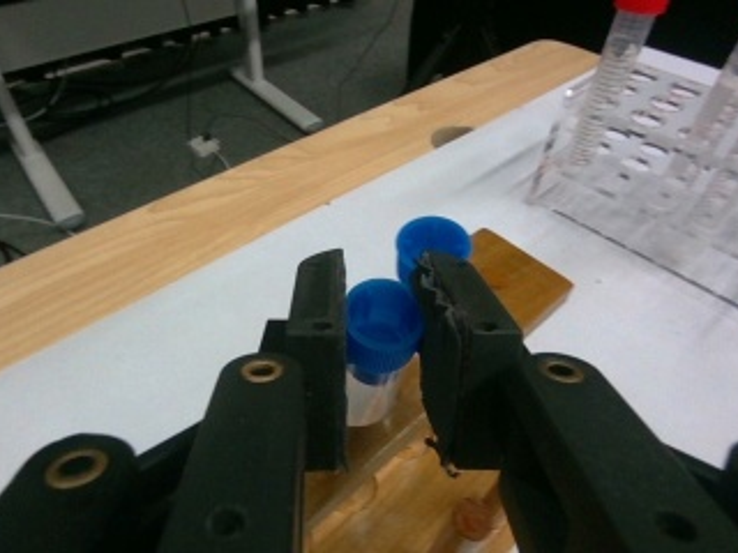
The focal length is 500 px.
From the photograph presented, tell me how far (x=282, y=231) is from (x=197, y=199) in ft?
0.290

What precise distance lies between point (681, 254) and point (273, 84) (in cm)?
169.8

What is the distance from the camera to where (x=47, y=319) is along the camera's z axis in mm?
263

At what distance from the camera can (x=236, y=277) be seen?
266mm

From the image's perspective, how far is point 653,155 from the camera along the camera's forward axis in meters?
0.263

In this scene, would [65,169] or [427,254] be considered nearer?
[427,254]

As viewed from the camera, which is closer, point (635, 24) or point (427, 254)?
point (427, 254)

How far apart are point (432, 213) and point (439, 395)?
0.238 metres

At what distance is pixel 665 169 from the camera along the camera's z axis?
0.862ft

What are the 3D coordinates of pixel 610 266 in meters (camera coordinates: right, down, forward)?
(0.134, -0.006, 0.290)

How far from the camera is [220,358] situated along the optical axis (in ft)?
0.753

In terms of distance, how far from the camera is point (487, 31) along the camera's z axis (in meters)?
1.407

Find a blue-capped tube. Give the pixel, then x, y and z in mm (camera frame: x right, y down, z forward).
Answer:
(381, 330), at (2, 10, 90)

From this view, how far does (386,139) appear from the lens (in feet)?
1.339

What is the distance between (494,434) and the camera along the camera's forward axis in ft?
0.259

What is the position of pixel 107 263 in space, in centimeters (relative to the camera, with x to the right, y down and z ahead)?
(-16.0, -0.8, 29.4)

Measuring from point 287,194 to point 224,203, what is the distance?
1.72 inches
